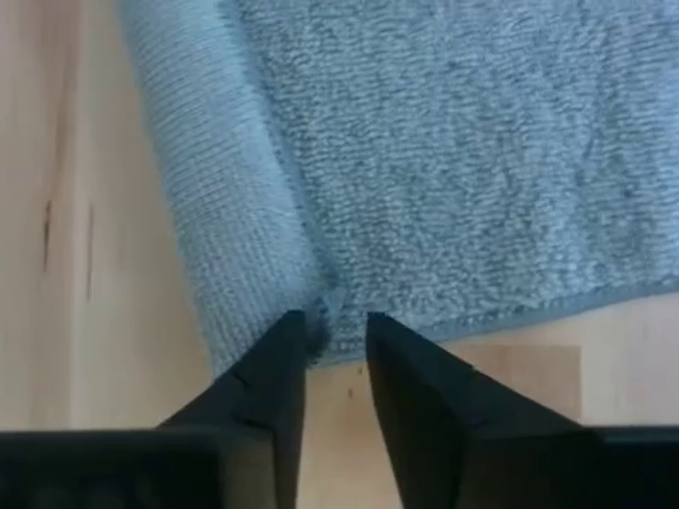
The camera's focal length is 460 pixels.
[request] Estimate the camera's range to the surface at 468,318. Give it in centimetres.
[reply] About 11.2 cm.
[request] Does the surface at 78,453 or the surface at 79,345 sit farther from the camera?
[reply] The surface at 79,345.
[request] Where along the depth axis is the surface at 9,146, counting from the camera in centimetres?
[reply] About 11.6 cm.
[request] what depth is the surface at 30,414 at
Give it in centimetres.
[reply] About 11.3 cm.
[request] How far away from the viewer does the surface at 676,328 sit in centimetres?
[reply] About 12.1 cm.
